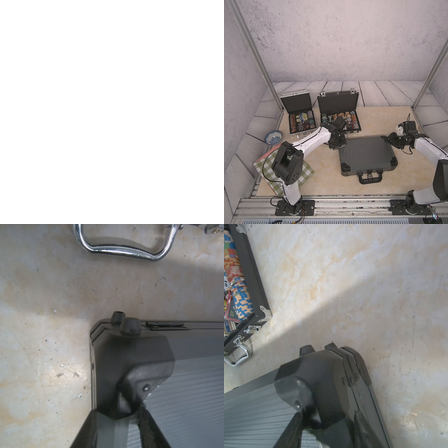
Q1. fingers to the black case near (x=240, y=287) how far
A) 25.7 cm B) 53.5 cm
A1. A)

